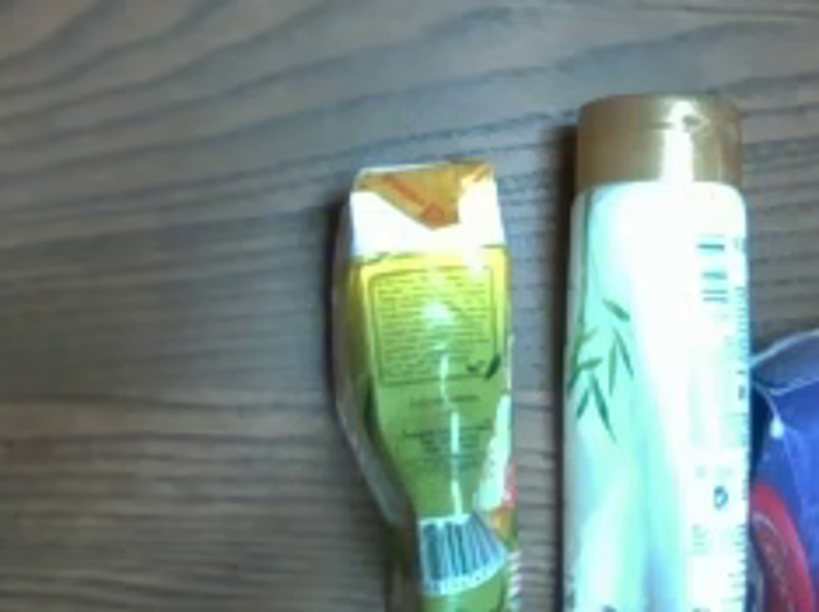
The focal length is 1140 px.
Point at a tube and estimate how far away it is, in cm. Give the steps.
Position in the image: (659, 229)
Edges: (565, 470), (747, 470)
Span in the image = 747 − 565 = 182 px
True span ≈ 5.2 cm
Depth = focal length × true span / span in the image = 1140 × 5.2 / 182 = 32.6 cm
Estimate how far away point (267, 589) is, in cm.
33.5
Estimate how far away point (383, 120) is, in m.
0.347
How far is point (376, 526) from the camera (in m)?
0.341
